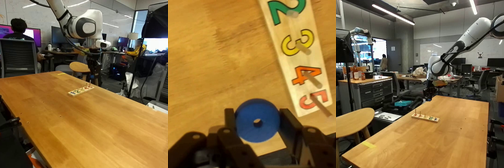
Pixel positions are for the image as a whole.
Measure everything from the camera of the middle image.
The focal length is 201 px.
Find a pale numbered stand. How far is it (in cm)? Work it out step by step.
Pixel: (301, 62)
Edges: (277, 59), (320, 44)
Size in pixels = sqrt((320 - 277)**2 + (59 - 44)**2) = 46 px
True size ~ 5.4 cm
Depth = focal length * true size / size in pixels = 201 * 5.4 / 46 = 23.6 cm
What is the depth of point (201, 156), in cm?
11.2
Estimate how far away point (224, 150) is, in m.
0.105
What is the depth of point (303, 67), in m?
0.262
